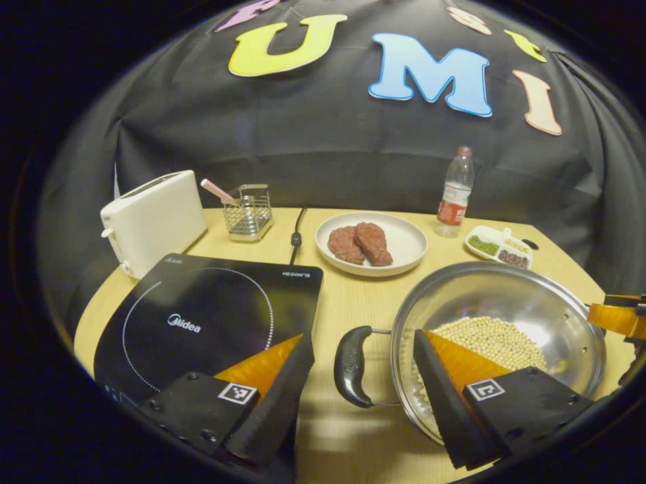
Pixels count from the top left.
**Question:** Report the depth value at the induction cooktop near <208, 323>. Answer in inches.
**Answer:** 7.6 in.

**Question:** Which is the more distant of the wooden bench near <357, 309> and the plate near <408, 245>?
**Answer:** The plate.

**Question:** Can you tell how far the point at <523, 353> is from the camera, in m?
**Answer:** 0.126 m.

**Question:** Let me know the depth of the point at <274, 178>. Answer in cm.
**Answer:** 58.6 cm.

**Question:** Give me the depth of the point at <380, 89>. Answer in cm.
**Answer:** 42.3 cm.

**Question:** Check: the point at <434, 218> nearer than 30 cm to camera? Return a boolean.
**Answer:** False

